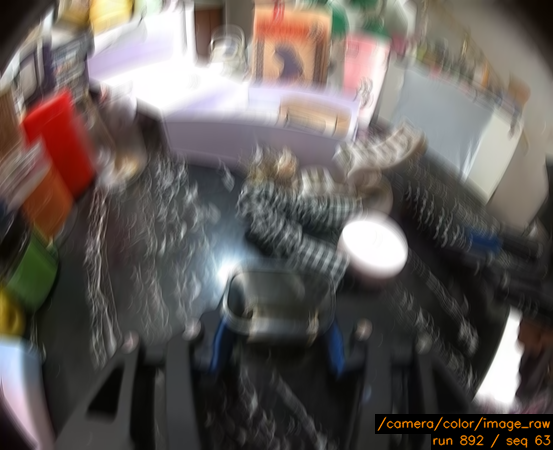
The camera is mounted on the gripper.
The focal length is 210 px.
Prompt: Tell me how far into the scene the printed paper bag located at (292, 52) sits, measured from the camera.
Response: 296 millimetres

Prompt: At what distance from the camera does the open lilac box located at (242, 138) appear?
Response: 193 millimetres

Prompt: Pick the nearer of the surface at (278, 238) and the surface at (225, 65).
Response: the surface at (278, 238)

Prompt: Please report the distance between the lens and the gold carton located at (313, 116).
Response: 254 millimetres

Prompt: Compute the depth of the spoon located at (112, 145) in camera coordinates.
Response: 163 millimetres

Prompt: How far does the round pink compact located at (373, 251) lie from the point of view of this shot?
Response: 124 millimetres

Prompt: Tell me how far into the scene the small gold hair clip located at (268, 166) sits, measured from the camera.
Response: 176 millimetres

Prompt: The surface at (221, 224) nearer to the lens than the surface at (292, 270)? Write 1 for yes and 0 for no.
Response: 0

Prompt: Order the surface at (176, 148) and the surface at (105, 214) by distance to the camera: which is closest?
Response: the surface at (105, 214)

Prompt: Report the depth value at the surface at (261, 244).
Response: 154 millimetres

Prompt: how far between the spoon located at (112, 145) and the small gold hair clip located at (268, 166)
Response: 172 millimetres

